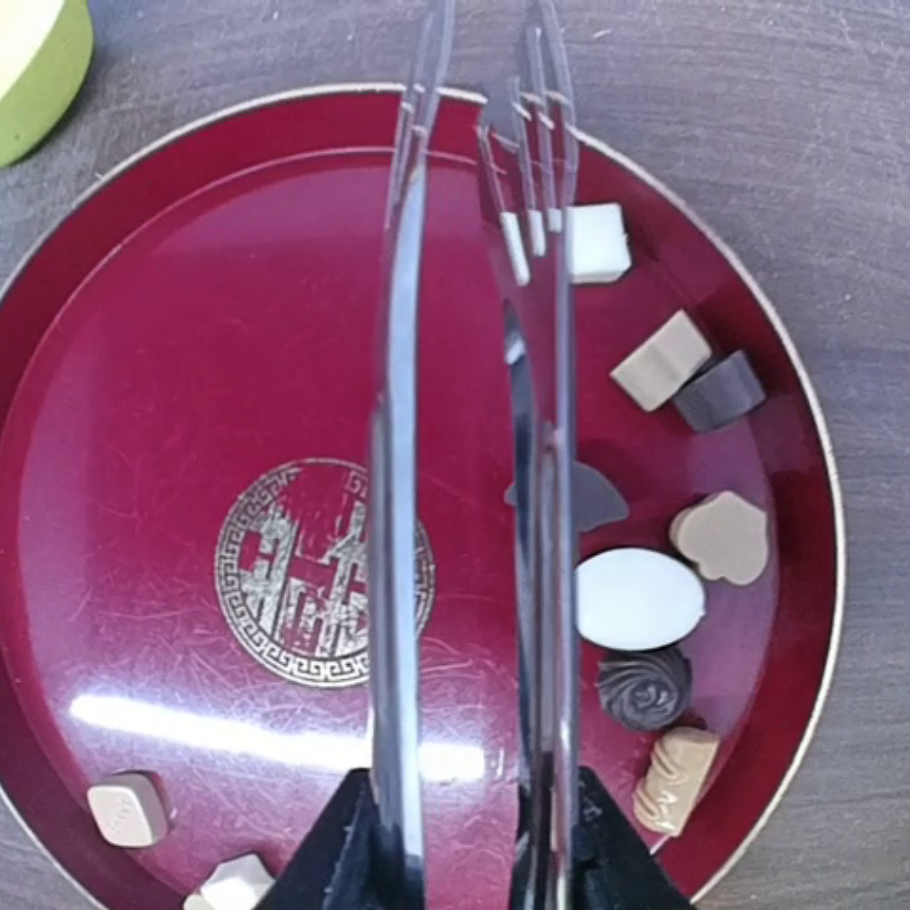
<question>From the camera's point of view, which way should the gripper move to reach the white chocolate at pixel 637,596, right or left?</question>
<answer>right</answer>
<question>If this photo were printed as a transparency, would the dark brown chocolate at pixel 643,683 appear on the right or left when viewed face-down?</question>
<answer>left</answer>
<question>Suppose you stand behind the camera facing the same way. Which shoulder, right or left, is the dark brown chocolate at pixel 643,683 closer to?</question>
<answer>right</answer>
